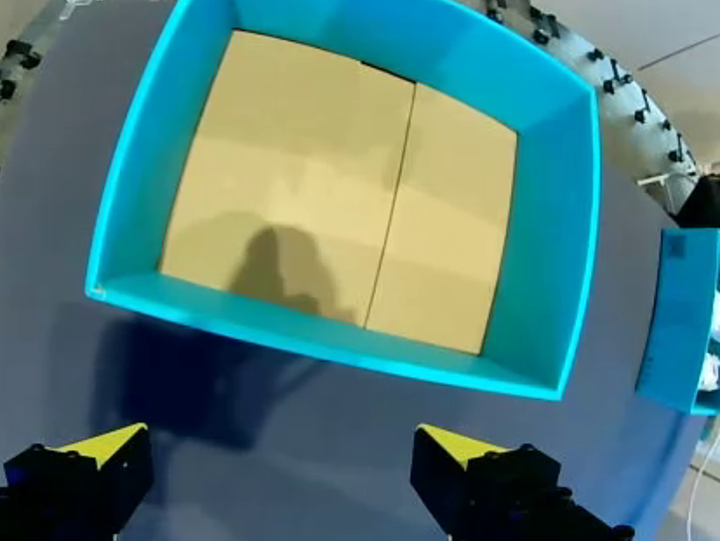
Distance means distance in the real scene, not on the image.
Input: Next, the distance between the point at (37, 120) and the point at (86, 329). Tell me briefly.
Output: Close to 0.257 m.
Input: I want to know how far the point at (294, 267) is from the point at (167, 364). Tell me briefly.
Output: About 0.162 m.
Input: So how far away from us is the point at (86, 329) in this picture? Tell me briefly.
Output: Looks like 0.296 m.
